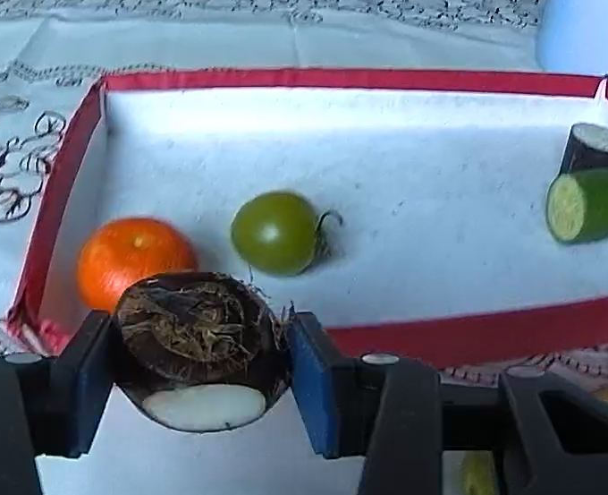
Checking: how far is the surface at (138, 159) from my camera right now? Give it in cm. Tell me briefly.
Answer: I'd estimate 34.2 cm.
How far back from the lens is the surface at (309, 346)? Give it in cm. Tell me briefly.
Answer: Maybe 12.7 cm.
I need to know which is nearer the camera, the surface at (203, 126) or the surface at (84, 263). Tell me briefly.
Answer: I'd say the surface at (84, 263).
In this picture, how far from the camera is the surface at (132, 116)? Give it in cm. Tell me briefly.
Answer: I'd say 35.5 cm.
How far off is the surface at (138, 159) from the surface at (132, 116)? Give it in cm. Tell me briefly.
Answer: Roughly 3.0 cm.
